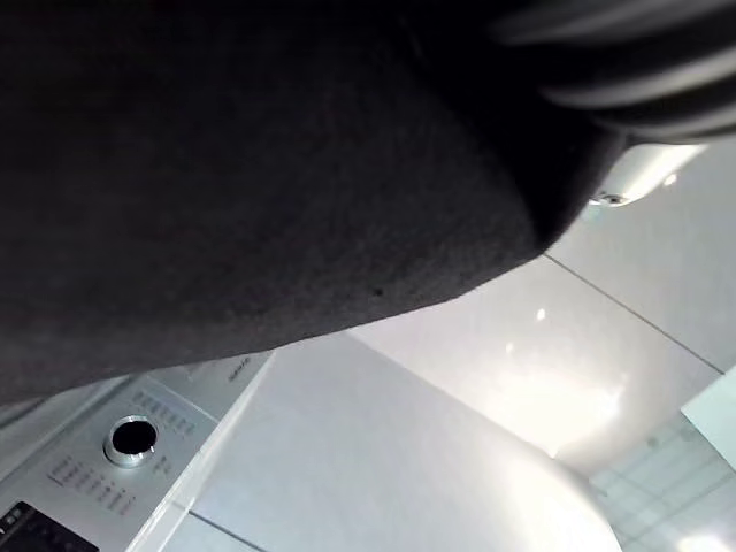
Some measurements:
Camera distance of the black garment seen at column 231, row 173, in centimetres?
5.1
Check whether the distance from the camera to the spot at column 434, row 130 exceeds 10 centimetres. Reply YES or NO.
NO.
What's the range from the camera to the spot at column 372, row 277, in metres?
0.069
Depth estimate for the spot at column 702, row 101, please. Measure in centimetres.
4.3
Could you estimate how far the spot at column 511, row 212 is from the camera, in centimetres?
6.8
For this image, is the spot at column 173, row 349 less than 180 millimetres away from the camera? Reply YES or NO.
YES.
